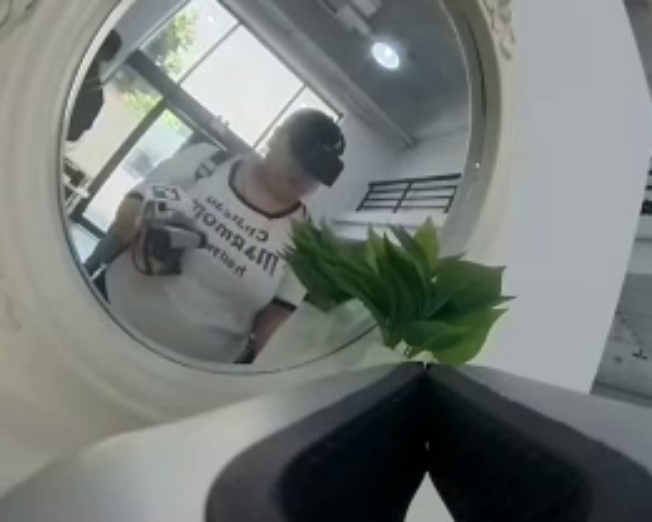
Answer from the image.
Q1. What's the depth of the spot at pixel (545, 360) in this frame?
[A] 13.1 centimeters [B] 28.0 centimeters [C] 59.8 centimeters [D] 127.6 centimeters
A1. [C]

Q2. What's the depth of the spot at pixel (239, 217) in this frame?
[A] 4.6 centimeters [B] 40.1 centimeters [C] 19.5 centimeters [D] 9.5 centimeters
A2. [B]

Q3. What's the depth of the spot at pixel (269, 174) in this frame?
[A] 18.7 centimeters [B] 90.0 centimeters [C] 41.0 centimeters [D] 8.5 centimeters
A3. [C]

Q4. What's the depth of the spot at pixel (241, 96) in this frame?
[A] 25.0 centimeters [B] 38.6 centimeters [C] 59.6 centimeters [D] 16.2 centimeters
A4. [B]

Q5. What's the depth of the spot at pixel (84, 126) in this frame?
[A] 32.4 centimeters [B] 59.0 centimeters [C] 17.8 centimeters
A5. [A]

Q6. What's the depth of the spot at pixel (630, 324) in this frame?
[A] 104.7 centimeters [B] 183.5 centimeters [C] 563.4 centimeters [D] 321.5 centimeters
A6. [D]

